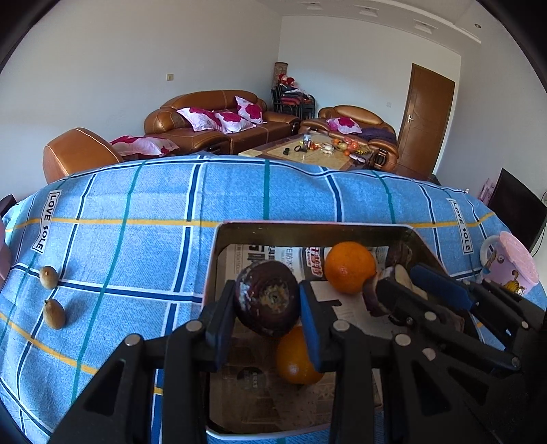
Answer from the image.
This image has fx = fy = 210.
Depth of the dark purple round fruit at column 266, row 302 from the viewer? Answer in inches.

3.9 inches

how about the spot at column 332, row 321, is it farther than 1.6 inches from the camera

yes

Looking at this photo, what's the depth of the metal tray at column 308, row 228? Answer in inches.

7.1 inches

Which has more distance from the camera: the spot at column 234, row 205 or the spot at column 295, row 96?

the spot at column 295, row 96

Can you tell how far the spot at column 420, row 269 is from the camera? Answer in inches.

4.9 inches

Which of the spot at column 231, row 286 and the spot at column 332, row 218 is the camera farther from?

the spot at column 332, row 218

In this picture, how far from the camera is the spot at column 389, row 134? Answer in inches.

102.6 inches

How far do you reckon the spot at column 389, row 134 is from the dark purple round fruit at column 266, row 302? Answer in inches.

139.3 inches

